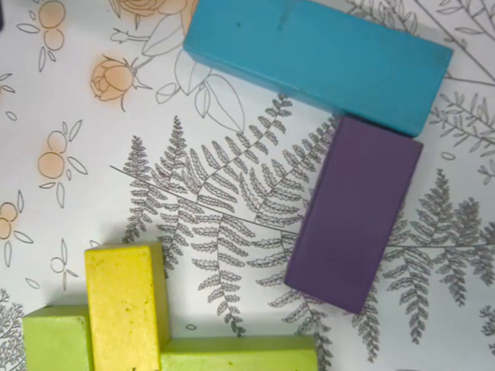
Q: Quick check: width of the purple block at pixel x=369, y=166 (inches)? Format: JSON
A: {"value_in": 1.1}
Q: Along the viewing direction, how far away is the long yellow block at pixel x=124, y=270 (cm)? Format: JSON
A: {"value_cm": 14.7}
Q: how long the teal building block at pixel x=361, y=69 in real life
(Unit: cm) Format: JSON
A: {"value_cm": 8.8}
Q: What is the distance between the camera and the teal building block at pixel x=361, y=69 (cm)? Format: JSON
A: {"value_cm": 12.8}
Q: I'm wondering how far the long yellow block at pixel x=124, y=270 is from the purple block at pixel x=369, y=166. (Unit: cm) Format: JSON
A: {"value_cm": 9.8}
